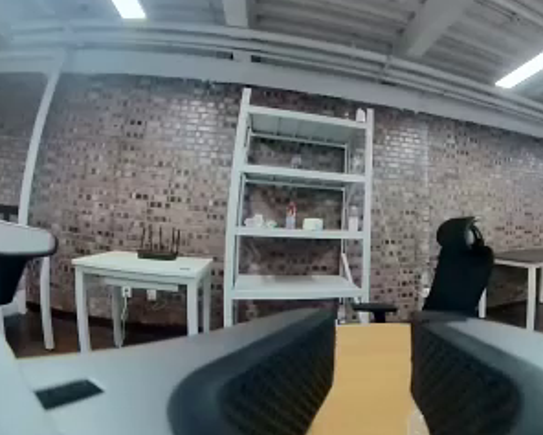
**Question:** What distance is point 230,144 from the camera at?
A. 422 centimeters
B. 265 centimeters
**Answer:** B

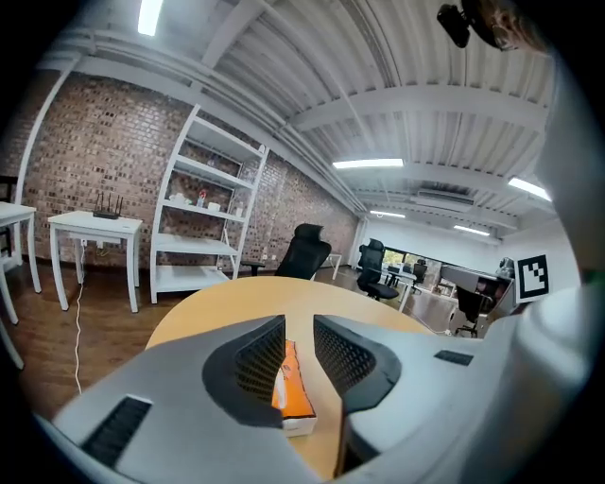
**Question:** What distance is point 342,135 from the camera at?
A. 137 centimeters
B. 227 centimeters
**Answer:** B

